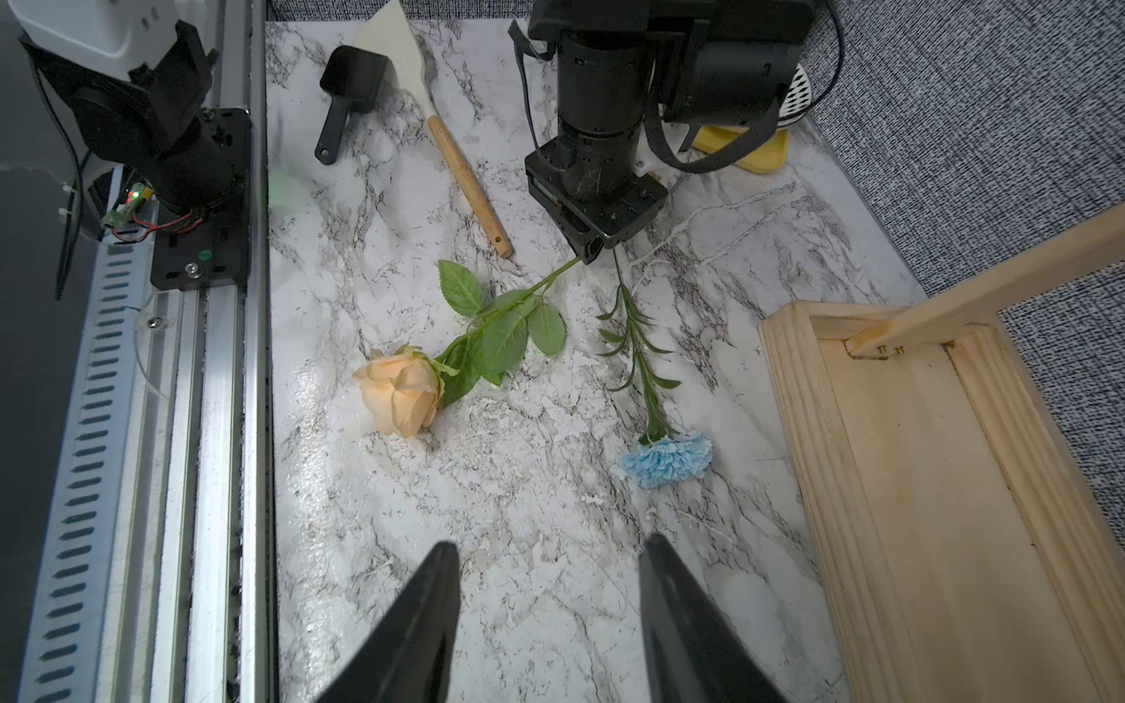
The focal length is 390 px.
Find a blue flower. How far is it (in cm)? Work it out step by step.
Pixel: (674, 460)
Edges: (625, 471), (712, 449)
Size in the image = sqrt((712 - 625)^2 + (471 - 449)^2) = 90 px
True size ≈ 6.9 cm
Distance from the camera = focal length * true size / size in the image = 390 * 6.9 / 90 = 29.9 cm
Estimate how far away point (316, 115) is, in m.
0.446
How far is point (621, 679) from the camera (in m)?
0.284
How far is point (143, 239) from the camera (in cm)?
35.0
